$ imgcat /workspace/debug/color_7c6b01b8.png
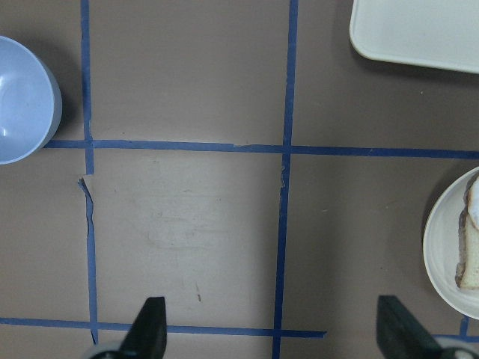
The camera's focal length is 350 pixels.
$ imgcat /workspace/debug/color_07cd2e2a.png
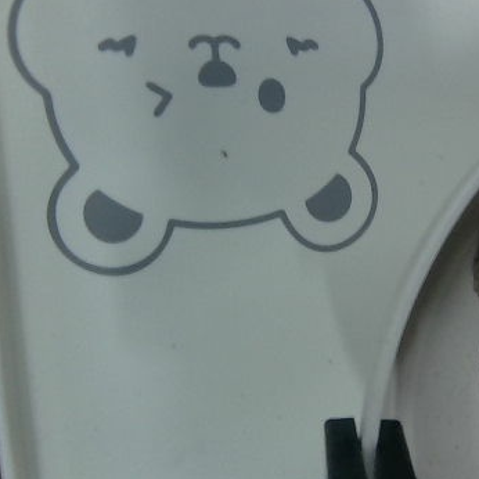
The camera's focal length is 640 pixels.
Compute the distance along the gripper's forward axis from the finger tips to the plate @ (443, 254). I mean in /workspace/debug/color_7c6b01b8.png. 26.2 cm
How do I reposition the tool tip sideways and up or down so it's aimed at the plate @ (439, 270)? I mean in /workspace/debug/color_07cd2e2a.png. right: 2.4 cm; up: 4.4 cm
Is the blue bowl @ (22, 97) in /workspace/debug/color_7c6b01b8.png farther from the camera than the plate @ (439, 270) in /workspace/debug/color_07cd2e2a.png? yes
